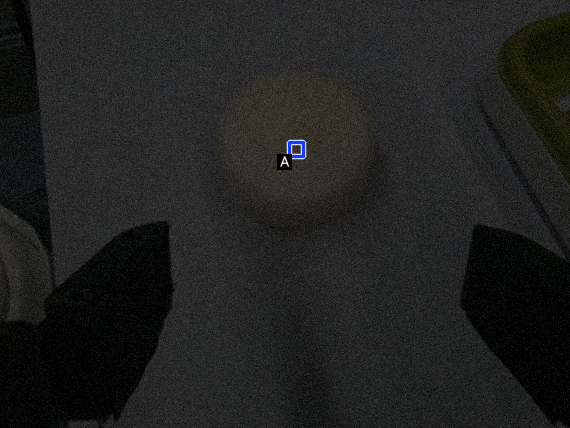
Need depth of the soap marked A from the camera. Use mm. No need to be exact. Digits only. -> 149
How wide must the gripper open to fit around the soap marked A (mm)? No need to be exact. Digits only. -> 61
